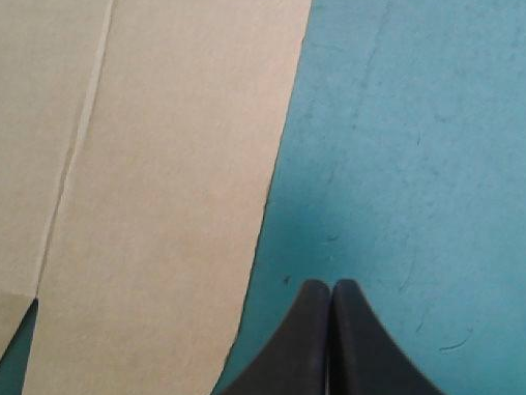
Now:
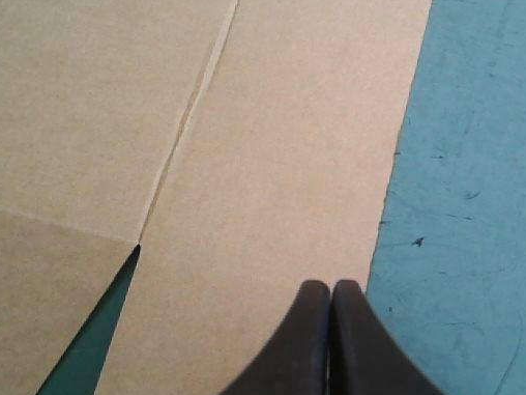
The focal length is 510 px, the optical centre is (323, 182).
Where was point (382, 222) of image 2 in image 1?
[254, 268]
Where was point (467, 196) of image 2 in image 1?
[327, 239]
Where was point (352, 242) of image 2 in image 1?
[228, 287]
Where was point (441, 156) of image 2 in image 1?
[306, 206]
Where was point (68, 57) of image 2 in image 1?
out of view
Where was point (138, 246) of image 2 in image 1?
[35, 299]
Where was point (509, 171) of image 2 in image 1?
[364, 218]
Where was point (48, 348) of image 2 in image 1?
out of view
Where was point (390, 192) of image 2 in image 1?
[261, 241]
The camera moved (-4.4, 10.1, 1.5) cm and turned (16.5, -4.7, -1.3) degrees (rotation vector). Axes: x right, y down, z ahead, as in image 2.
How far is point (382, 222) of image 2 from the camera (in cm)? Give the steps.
In image 1: (254, 268)
Lens distortion: small
Corrected for the turn = (254, 268) rotated by (-16.5, 4.7, 1.3) degrees = (288, 429)
Shift in y = 429 - 222 = 207 px
Pixels from centre = 429 - 182 = 247 px
Depth = (focal length * move down - pixels from centre * move ahead) / shift = (510 * 10.1 - 247 * 1.5) / 207 = (5151 - 370.5) / 207 = 4780.5 / 207 = 23.1 cm
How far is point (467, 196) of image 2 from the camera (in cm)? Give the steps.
In image 1: (327, 239)
Lens distortion: small
Corrected for the turn = (327, 239) rotated by (-16.5, 4.7, 1.3) degrees = (368, 398)
Shift in y = 398 - 196 = 202 px
Pixels from centre = 398 - 182 = 216 px
Depth = (focal length * move down - pixels from centre * move ahead) / shift = (510 * 10.1 - 216 * 1.5) / 202 = (5151 - 324) / 202 = 4827 / 202 = 23.9 cm
